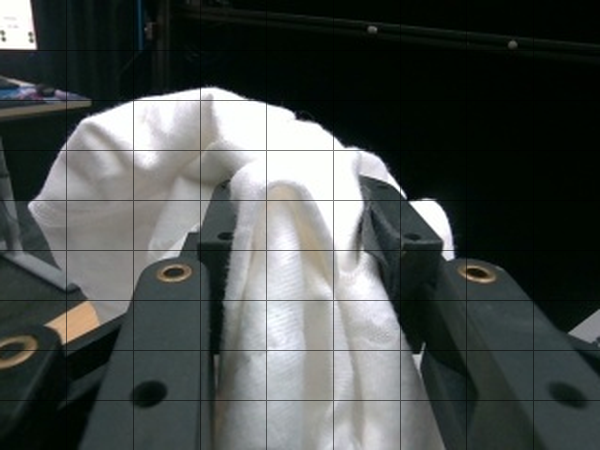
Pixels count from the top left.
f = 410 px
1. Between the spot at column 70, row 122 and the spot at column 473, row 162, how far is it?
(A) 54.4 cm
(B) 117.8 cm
B
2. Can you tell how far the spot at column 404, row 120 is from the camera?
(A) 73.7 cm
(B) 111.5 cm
B
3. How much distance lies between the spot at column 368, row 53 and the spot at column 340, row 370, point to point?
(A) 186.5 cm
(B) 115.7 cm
B
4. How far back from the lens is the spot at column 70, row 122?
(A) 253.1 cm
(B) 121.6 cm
B
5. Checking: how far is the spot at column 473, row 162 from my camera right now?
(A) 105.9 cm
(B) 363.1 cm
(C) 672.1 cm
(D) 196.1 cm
A
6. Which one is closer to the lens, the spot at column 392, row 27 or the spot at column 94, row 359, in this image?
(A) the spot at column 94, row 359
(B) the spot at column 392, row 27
A
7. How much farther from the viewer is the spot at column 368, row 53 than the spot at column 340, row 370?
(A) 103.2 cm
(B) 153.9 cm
A
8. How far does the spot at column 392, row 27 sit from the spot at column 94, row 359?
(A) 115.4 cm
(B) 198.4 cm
A
